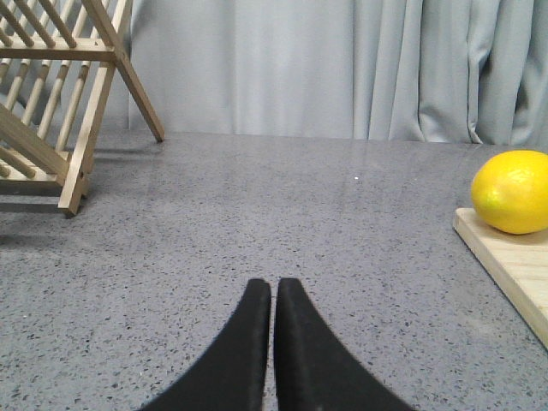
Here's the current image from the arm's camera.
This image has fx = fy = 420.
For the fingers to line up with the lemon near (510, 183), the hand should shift 18 cm right.
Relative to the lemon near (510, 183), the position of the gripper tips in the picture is lower.
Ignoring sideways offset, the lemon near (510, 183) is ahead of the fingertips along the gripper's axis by 19 cm.
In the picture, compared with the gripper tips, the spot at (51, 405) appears lower.
